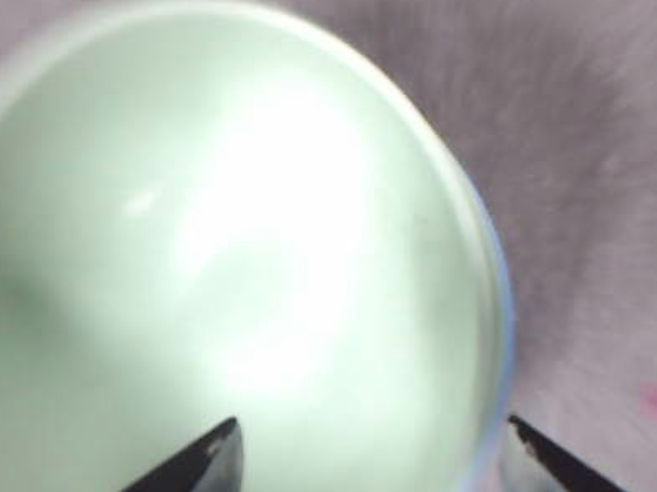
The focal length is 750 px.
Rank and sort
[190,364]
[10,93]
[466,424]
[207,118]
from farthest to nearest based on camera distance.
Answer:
[190,364], [207,118], [10,93], [466,424]

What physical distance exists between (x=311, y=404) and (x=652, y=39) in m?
0.141

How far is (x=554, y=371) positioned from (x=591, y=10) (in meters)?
0.105

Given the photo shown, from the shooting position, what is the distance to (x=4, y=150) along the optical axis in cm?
18.3

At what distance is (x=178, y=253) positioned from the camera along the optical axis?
229mm

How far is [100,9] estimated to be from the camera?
0.280 metres

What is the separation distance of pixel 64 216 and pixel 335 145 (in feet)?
0.242

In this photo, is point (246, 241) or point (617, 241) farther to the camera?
point (246, 241)

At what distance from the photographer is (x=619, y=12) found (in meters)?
0.214

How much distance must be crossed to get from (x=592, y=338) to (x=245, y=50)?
122 millimetres

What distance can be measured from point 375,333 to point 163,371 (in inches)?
2.56

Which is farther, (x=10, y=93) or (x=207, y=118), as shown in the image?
(x=207, y=118)

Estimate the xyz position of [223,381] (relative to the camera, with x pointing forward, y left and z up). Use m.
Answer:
(0.227, 0.032, -0.041)

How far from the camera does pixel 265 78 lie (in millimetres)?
184

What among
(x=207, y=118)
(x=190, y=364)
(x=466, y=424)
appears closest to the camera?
(x=466, y=424)

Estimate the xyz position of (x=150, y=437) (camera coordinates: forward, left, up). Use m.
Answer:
(0.214, 0.051, -0.055)

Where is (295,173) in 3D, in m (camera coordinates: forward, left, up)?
(0.221, 0.010, 0.021)

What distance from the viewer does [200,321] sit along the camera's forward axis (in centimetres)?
23.0

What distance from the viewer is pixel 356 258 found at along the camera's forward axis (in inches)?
8.58

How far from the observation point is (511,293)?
8.54 inches

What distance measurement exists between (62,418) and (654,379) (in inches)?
6.30

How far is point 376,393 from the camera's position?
0.200m

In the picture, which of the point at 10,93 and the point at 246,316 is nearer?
the point at 10,93
